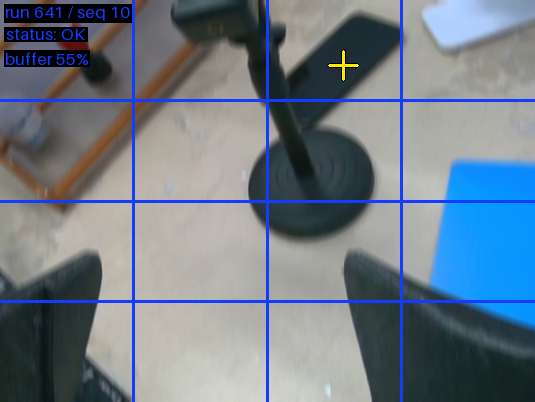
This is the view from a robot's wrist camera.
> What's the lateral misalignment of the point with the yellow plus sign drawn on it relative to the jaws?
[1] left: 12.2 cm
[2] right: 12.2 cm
2
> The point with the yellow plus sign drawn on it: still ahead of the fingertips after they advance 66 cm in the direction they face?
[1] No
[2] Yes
1
